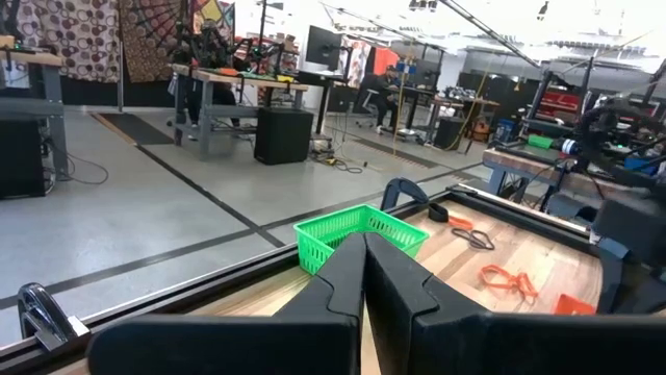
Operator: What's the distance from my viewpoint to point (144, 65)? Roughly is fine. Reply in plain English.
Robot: Along the camera's viewing axis, point (144, 65) is 435 cm out.
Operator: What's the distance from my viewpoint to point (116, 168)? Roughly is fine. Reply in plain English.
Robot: Along the camera's viewing axis, point (116, 168) is 286 cm out.
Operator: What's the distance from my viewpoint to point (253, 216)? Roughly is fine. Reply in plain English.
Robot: Along the camera's viewing axis, point (253, 216) is 249 cm out.
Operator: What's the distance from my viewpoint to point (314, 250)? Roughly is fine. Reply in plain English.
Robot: Along the camera's viewing axis, point (314, 250) is 39 cm out.
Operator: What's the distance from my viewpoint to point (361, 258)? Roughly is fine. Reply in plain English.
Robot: Along the camera's viewing axis, point (361, 258) is 8 cm out.
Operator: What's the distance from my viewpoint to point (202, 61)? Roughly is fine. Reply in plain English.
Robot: Along the camera's viewing axis, point (202, 61) is 341 cm out.
